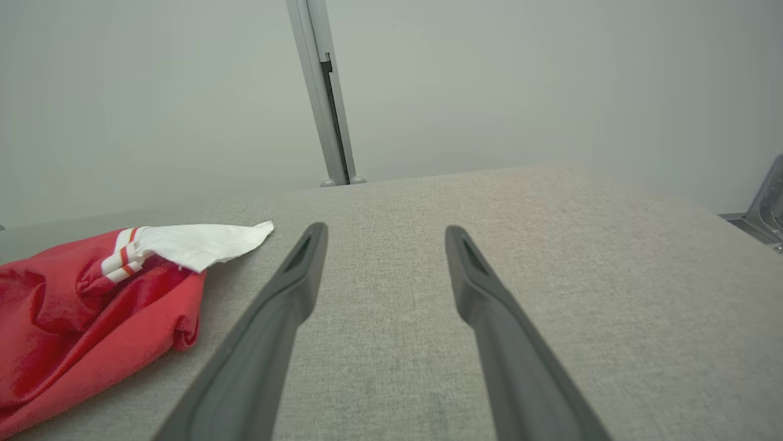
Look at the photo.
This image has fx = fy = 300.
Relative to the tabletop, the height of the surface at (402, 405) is 0.0cm.
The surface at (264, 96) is 6.5cm above the tabletop.
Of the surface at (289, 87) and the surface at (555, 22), the surface at (555, 22) is higher.
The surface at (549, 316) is 0.0cm above the tabletop.
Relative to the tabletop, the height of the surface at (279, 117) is 2.1cm.
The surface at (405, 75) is 7.8cm above the tabletop.
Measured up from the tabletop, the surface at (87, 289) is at 3.6cm.
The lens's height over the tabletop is 16.1cm.
